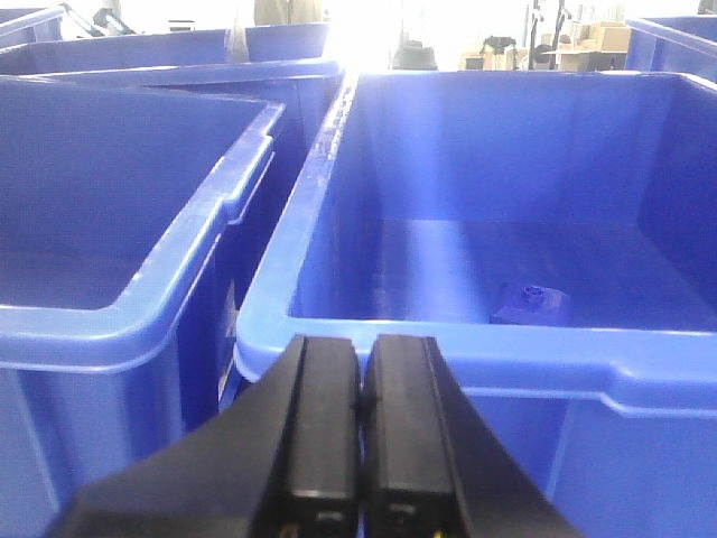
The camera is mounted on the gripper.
estimated depth of the spot at pixel [646, 122]: 576 millimetres
camera range to the spot at pixel [438, 447]: 82 millimetres
the spot at pixel [602, 337] or the spot at pixel [278, 261] farther away: the spot at pixel [278, 261]
the spot at pixel [71, 466] compared to the spot at pixel [443, 435], nearer: the spot at pixel [443, 435]
the spot at pixel [427, 355] camera range: 111 millimetres
